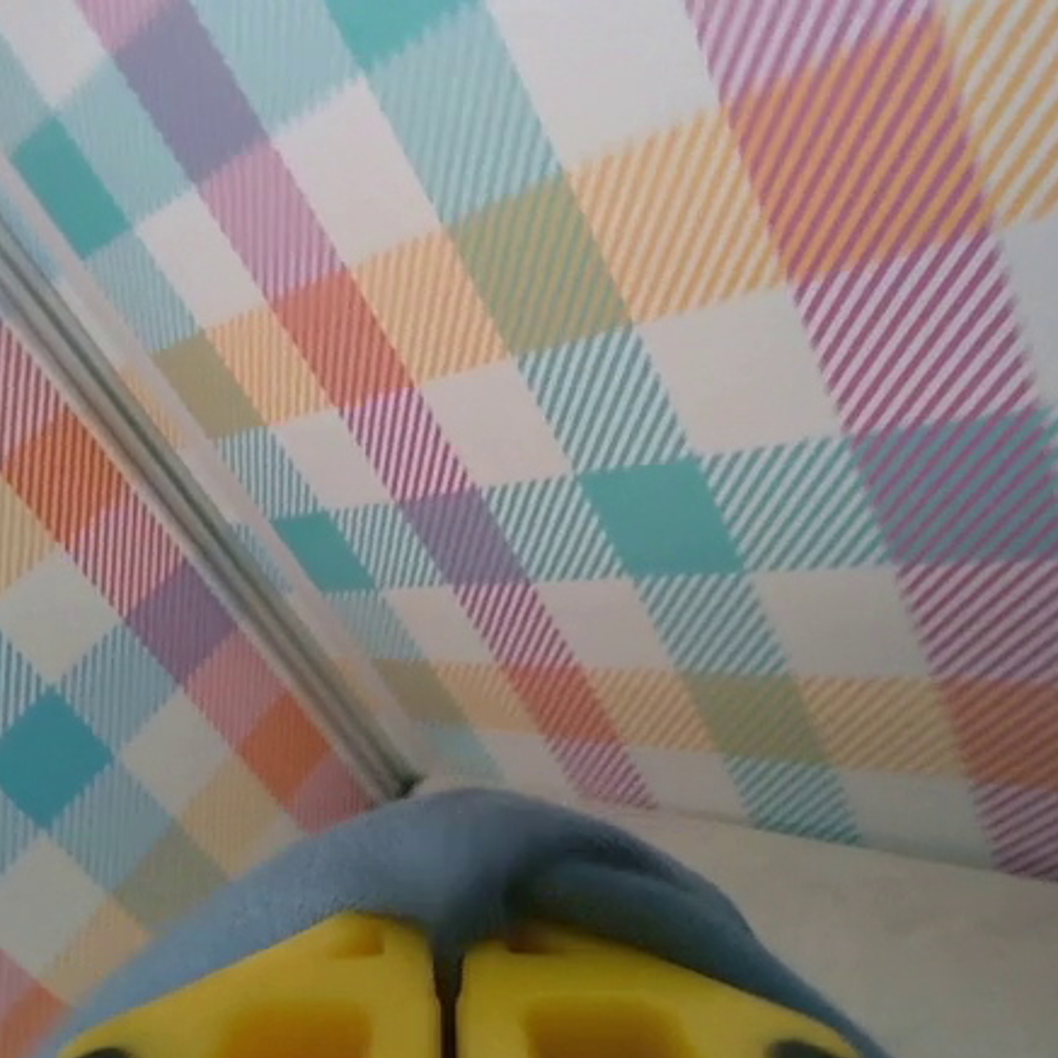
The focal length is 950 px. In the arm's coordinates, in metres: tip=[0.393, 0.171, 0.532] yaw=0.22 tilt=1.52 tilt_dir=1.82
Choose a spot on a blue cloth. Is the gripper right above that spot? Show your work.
Blue cloth: at (461, 860)
Where the gripper would land: (447, 943)
Offset right in the picture ≈ 0.010 m
Offset up in the picture ≈ -0.007 m, ignoring height (the point only appears above the landing spot because of the viewpoint)
Picture right, in the arm's axes = (cos(yaw), sin(yaw)) = (cos(0.22), sin(0.22)) = (0.976, 0.218)
Picture up, in the arm's axes = (-sin(yaw), cos(yaw)) = (-0.218, 0.976)
Move = offset right × picture right + offset up × picture up = 0.010 × (0.976, 0.218) + (-0.007) × (-0.218, 0.976) = (0.011, -0.005) m
Target = tip + move = (0.393, 0.171) + (0.011, -0.005) = (0.404, 0.166) m
Length of the move = √(0.011² + (-0.005)²) = 0.012 m
Lined up (within 0.02 m)? 0.012 < 0.02, so yes
